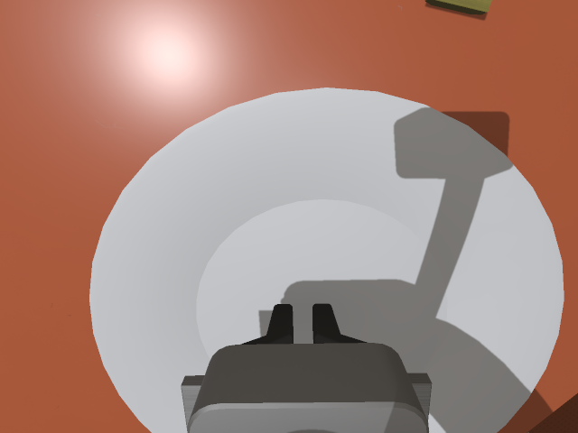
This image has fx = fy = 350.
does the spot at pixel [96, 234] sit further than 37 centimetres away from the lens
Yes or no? No.
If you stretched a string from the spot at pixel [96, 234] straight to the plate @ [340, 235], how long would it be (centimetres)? 12.2
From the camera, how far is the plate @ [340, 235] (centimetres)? 17.1
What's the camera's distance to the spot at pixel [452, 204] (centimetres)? 15.8
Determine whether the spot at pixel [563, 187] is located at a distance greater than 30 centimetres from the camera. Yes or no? No.
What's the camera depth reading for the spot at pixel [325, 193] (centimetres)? 16.4
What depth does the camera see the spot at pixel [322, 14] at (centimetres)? 14.6
